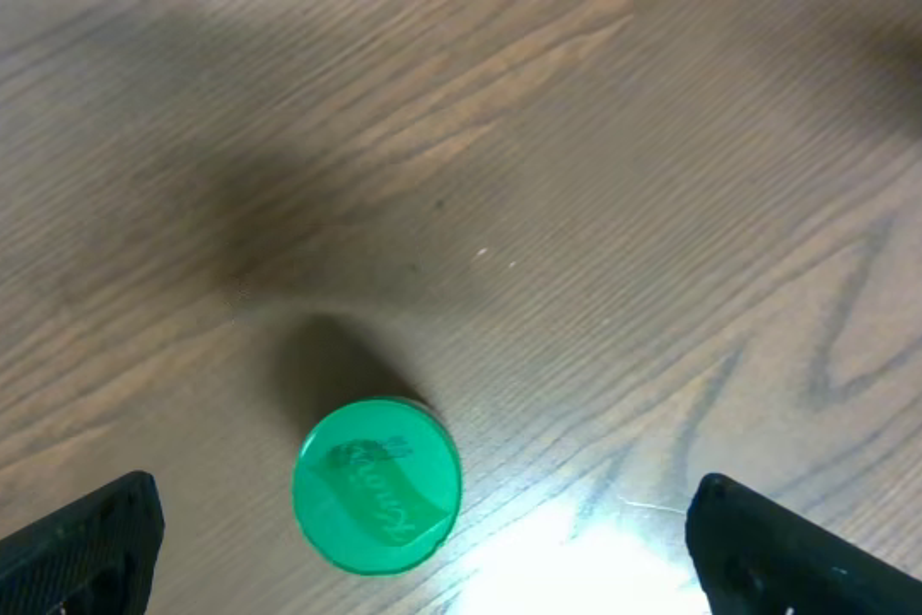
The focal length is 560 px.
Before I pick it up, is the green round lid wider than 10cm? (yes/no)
No.
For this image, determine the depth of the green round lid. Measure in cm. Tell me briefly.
Close to 20.9cm.
